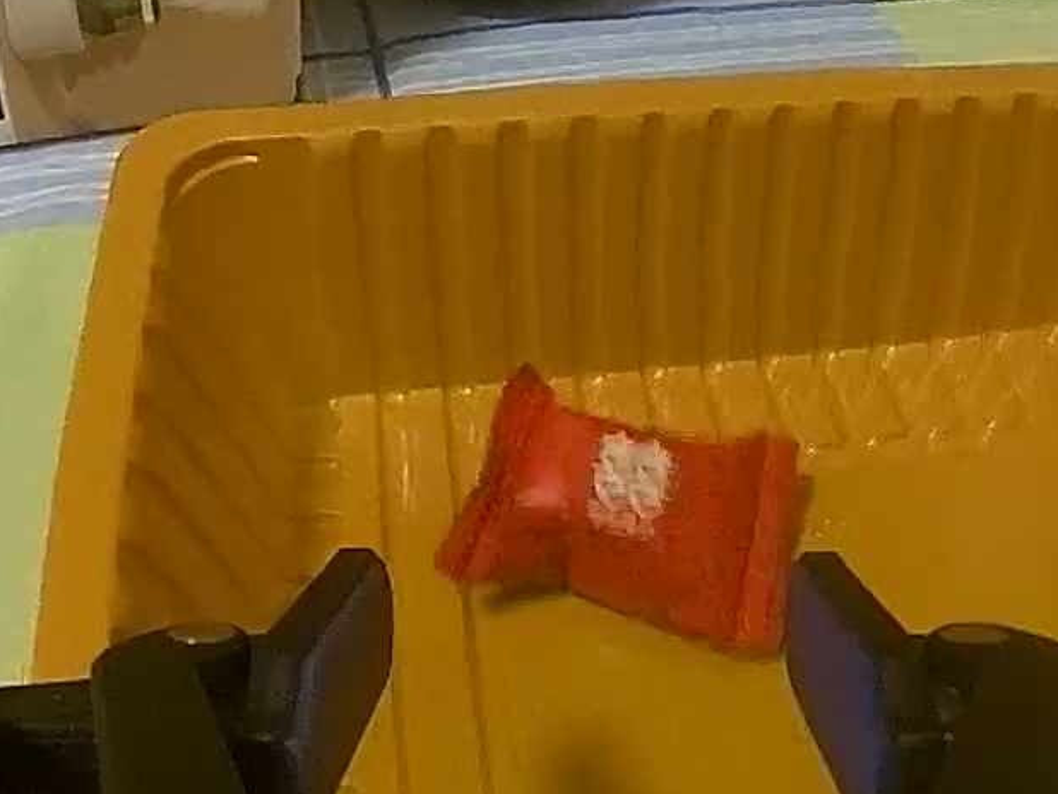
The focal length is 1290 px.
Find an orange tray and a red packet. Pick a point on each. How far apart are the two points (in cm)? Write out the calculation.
Orange tray: pixel (927, 276), depth ≈ 30.4 cm
Red packet: pixel (678, 531), depth ≈ 24.2 cm
Gap across the image ≈ 8.1 cm
Depth gap = 30.4 - 24.2 = 6.2 cm
Distance = sqrt(gap across the image^2 + depth gap^2) = sqrt(8.1^2 + 6.2^2) = 10.2 cm
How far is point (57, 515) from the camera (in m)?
0.188
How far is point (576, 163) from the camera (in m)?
0.276
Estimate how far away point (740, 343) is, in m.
0.304
